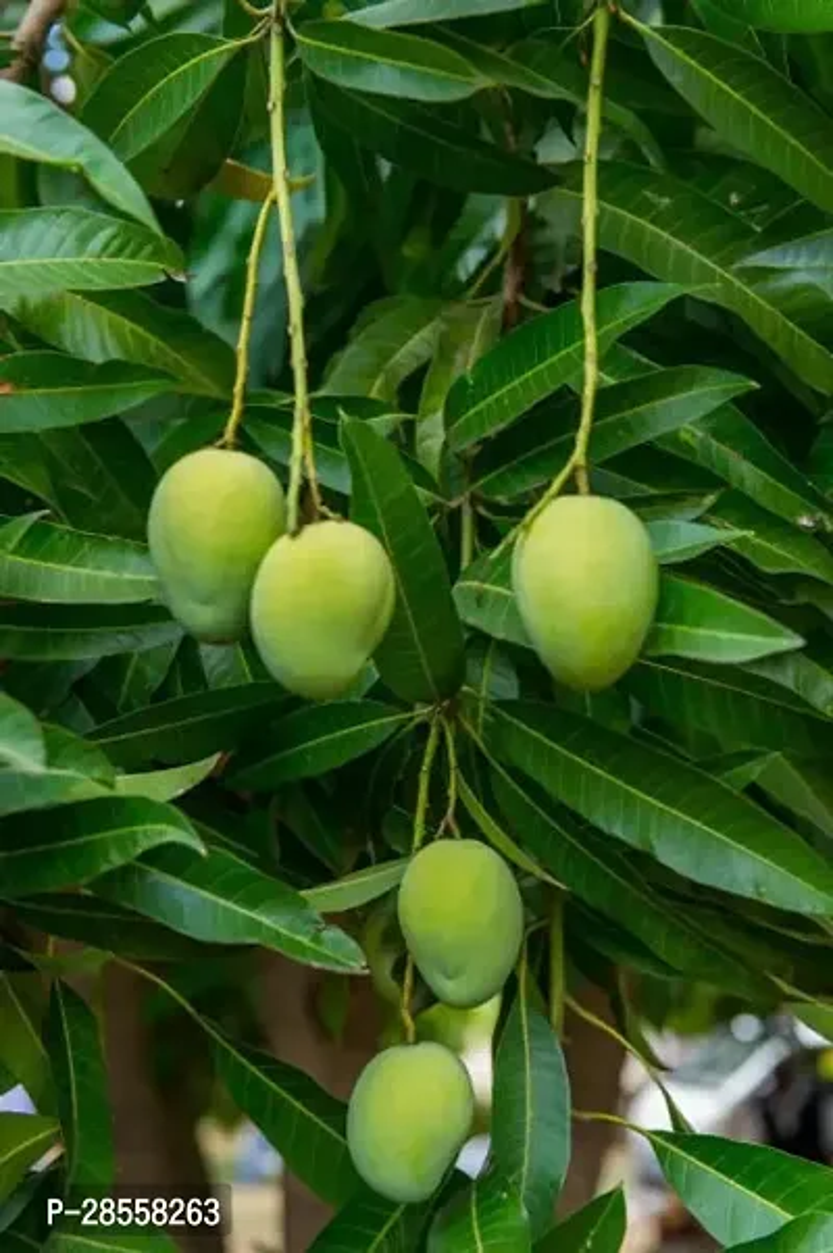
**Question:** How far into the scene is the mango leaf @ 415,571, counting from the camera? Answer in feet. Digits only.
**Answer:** 4.5

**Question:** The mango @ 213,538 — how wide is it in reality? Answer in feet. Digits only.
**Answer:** 0.2

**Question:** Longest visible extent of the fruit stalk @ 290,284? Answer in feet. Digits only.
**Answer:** 0.9

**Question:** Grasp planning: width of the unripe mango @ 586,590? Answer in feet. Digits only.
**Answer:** 0.2

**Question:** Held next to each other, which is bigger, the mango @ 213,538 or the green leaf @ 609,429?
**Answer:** green leaf

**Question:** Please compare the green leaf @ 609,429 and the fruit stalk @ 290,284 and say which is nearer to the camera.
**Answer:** fruit stalk

